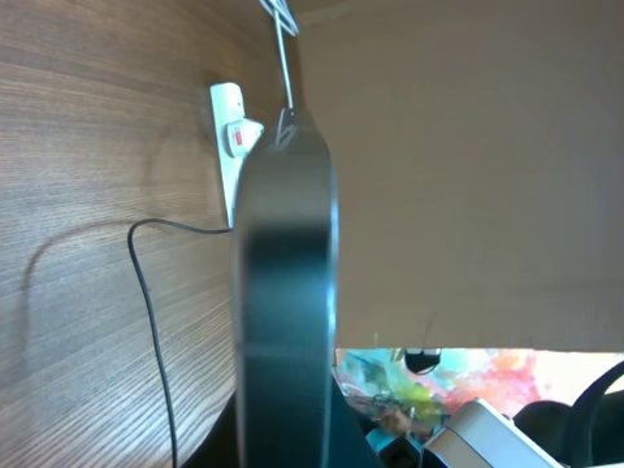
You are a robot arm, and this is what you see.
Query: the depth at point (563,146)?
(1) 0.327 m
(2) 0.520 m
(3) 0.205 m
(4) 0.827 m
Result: (4)
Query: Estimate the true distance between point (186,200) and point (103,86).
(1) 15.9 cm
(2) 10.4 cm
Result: (1)
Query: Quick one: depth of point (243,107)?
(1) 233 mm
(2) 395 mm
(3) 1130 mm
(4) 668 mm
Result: (4)
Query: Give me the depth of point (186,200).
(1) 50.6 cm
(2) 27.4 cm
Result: (1)
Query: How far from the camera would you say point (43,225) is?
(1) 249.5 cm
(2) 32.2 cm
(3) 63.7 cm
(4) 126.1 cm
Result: (2)
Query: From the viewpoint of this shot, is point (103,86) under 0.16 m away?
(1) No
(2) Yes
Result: (1)
